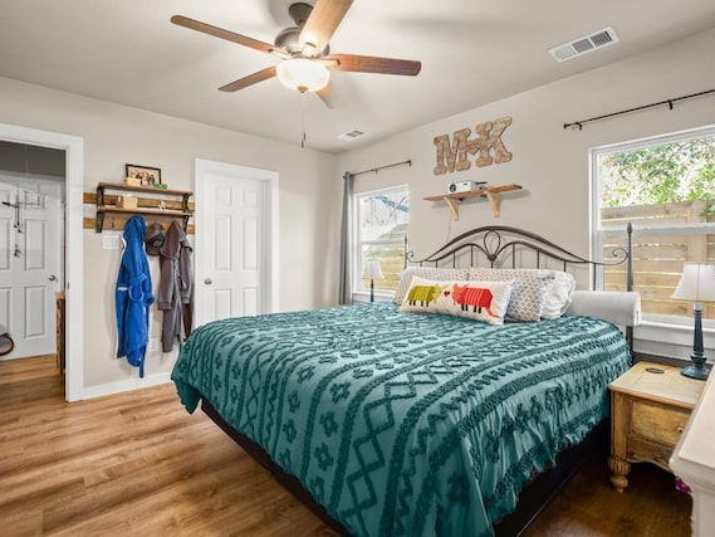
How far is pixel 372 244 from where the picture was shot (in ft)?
15.2

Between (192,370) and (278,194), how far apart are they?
254 centimetres

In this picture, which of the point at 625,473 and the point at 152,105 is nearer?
the point at 625,473

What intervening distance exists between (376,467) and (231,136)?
3831mm

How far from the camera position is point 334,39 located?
7.84 feet

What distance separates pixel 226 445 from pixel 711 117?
3.57m

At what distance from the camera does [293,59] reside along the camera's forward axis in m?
1.98

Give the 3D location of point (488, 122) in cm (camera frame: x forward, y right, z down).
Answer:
(341, 115, -128)

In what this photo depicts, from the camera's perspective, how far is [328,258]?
4988mm

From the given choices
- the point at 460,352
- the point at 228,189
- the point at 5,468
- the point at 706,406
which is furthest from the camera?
the point at 228,189

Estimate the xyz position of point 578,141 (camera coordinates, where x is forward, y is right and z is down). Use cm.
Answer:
(288, 164, -94)

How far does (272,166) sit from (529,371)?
12.2 ft

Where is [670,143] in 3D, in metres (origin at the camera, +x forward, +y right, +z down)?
(2.55, 2.06, -0.82)

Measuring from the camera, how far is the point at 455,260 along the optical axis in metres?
3.69

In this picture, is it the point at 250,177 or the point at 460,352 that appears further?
the point at 250,177

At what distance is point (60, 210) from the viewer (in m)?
4.88

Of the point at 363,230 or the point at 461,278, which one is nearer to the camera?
the point at 461,278

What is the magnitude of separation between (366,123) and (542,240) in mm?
2010

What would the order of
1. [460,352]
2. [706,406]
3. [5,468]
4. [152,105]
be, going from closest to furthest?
[706,406], [460,352], [5,468], [152,105]

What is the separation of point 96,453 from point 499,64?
3.62m

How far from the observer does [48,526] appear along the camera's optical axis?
5.61 feet

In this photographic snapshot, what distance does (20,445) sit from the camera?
2449 millimetres

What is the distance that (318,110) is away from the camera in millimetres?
3554
